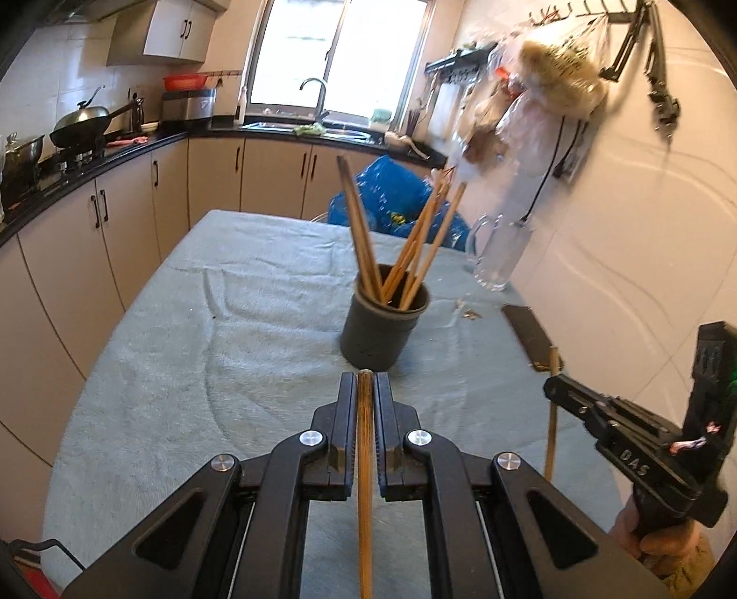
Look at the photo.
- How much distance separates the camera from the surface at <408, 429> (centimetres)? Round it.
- 8 centimetres.
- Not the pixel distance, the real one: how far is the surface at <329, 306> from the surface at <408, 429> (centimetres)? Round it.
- 33 centimetres.
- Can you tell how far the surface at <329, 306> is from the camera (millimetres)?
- 403 millimetres.
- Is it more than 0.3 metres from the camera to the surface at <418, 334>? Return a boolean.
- True
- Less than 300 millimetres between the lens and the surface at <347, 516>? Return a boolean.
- True
